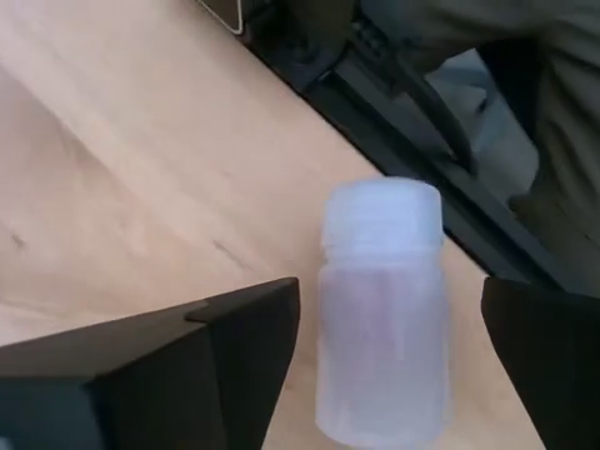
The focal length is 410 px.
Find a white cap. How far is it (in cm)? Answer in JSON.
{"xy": [384, 218], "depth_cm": 9.2}
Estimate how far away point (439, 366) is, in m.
0.093
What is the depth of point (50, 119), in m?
0.111
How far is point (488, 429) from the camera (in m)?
0.111
